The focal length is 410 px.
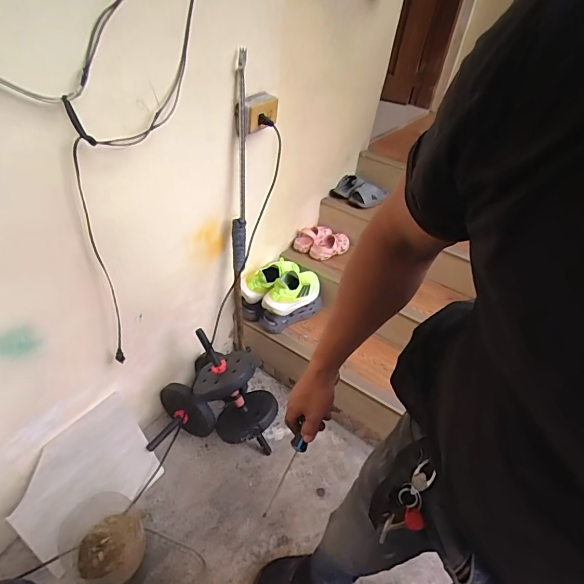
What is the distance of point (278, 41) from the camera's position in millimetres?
1052

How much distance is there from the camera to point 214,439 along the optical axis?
1.389 m

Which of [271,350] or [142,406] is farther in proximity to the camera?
[271,350]

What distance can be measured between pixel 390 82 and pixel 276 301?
1.798 m

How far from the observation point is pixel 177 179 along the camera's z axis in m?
1.019

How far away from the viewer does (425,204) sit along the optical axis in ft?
1.069

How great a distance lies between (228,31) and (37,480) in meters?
1.137

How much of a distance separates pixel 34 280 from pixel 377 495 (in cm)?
73.0

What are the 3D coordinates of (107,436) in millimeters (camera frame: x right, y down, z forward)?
(-527, 413, 1166)

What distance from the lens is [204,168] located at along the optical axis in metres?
1.082

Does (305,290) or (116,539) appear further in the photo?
(305,290)

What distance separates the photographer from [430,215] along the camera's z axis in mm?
332

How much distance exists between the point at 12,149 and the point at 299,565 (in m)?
1.174

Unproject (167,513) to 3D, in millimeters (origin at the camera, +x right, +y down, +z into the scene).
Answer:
(-368, 655, 1209)

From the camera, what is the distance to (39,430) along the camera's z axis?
991 mm

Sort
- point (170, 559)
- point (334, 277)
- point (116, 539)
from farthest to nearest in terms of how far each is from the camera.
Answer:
point (334, 277) > point (170, 559) > point (116, 539)

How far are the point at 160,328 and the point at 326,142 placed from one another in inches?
38.05

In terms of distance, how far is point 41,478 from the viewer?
101.4 centimetres

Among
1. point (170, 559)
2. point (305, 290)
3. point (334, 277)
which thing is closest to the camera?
point (170, 559)

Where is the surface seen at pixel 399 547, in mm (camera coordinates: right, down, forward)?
(174, 414, 660)

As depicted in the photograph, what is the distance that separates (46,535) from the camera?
1020mm

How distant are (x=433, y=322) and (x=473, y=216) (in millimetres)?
336

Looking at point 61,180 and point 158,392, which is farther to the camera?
point 158,392
